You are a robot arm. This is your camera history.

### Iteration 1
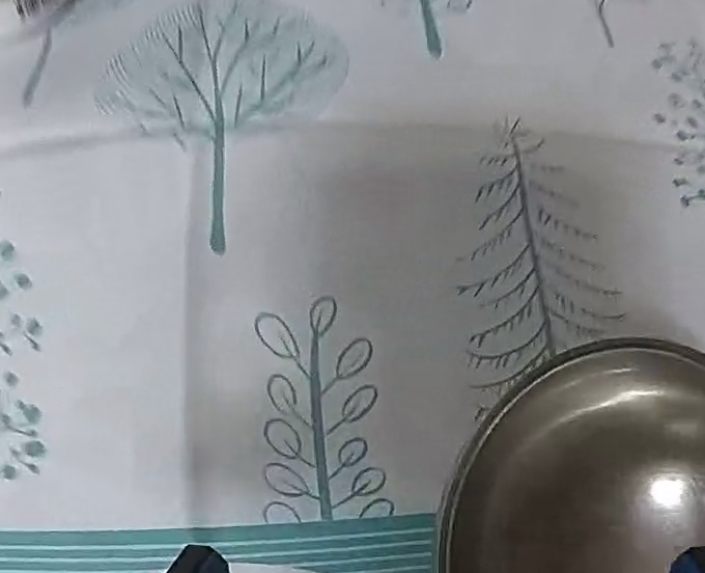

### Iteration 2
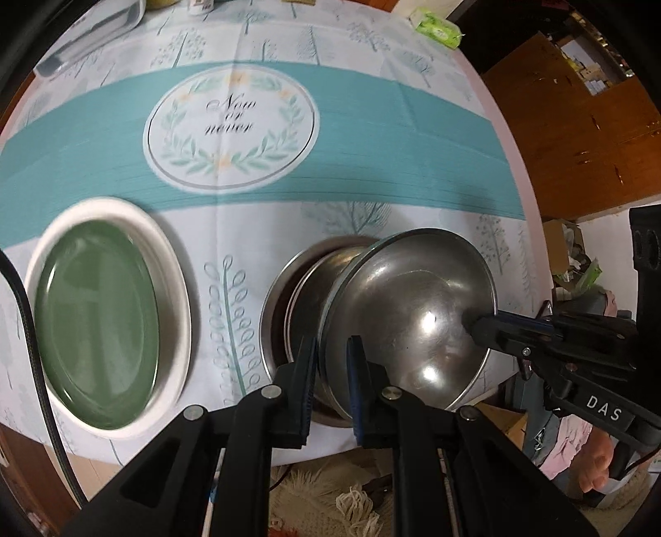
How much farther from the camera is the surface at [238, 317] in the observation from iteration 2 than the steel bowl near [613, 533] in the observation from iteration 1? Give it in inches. 2.2
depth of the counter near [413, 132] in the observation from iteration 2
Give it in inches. 11.6
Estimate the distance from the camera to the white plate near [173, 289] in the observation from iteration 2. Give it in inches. 7.0
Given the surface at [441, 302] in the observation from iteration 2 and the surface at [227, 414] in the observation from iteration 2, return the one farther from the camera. surface at [441, 302] in the observation from iteration 2
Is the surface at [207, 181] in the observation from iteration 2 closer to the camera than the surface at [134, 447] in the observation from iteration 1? nope
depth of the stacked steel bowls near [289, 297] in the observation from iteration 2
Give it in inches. 6.6
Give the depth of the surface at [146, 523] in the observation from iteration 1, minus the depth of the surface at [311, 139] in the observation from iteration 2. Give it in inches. -2.9
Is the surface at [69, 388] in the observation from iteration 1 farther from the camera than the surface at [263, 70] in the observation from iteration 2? nope
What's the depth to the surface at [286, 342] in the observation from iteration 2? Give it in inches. 6.3
